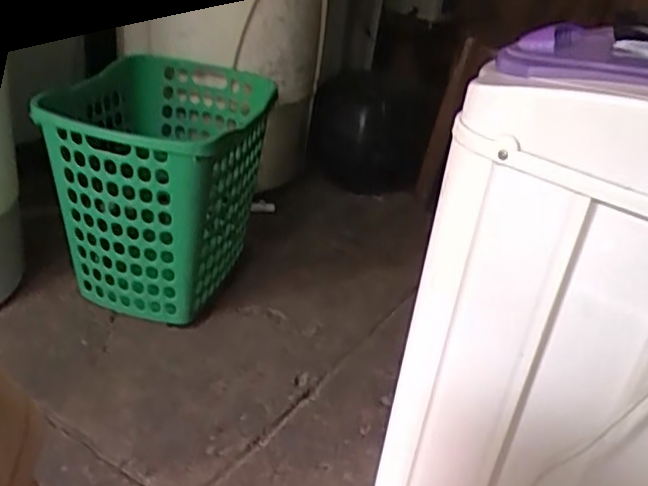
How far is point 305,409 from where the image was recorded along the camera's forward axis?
1153mm

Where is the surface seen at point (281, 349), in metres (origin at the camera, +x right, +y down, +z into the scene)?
(-0.081, 0.202, 1.265)

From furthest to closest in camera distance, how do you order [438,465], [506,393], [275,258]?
1. [275,258]
2. [438,465]
3. [506,393]

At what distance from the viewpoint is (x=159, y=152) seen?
1.065 metres

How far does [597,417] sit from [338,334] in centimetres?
79.8

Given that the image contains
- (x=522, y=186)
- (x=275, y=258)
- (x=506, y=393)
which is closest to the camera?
(x=522, y=186)

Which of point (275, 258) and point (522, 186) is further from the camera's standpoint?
point (275, 258)

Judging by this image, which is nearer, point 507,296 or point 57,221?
point 507,296

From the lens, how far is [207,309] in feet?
4.630

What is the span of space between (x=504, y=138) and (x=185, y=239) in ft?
2.596

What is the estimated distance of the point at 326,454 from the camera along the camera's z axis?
1089 mm

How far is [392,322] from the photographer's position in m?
1.413

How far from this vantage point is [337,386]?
47.93 inches

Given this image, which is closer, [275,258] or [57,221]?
[57,221]

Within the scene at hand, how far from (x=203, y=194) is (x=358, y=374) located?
44.3 cm

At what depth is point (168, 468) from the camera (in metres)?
1.009

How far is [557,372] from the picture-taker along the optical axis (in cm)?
56.3

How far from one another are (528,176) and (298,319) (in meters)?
0.922

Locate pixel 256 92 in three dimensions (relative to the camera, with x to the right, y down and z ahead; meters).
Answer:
(-0.138, -0.307, 1.358)

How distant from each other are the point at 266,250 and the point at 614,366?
3.310ft

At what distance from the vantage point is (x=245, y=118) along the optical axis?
1385mm

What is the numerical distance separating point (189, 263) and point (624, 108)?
0.919 meters

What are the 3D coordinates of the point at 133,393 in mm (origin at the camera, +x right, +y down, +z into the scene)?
(-319, 252, 1113)
